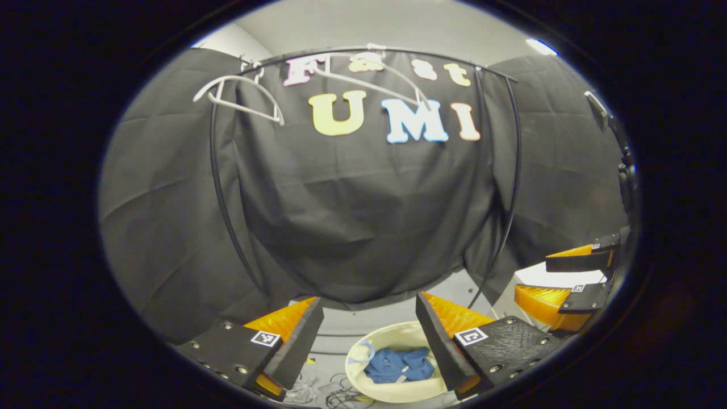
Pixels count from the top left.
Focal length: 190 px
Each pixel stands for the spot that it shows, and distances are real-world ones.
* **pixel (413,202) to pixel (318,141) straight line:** 646 mm.
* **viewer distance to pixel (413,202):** 973 mm.
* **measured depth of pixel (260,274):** 977 mm.
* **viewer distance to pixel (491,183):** 1011 mm.
